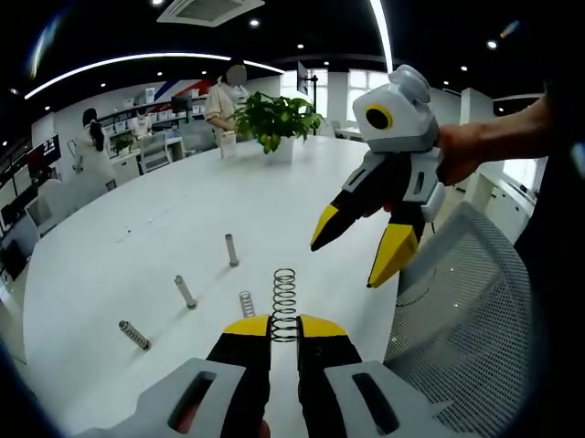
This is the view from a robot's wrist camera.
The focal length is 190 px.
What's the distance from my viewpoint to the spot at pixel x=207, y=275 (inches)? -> 11.3 inches
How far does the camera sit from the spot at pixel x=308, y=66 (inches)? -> 168.0 inches
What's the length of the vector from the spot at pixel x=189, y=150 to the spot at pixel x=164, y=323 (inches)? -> 90.1 inches
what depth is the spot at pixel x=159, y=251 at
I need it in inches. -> 12.9 inches
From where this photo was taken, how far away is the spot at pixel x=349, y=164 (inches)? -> 34.1 inches
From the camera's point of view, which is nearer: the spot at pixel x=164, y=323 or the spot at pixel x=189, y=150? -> the spot at pixel x=164, y=323
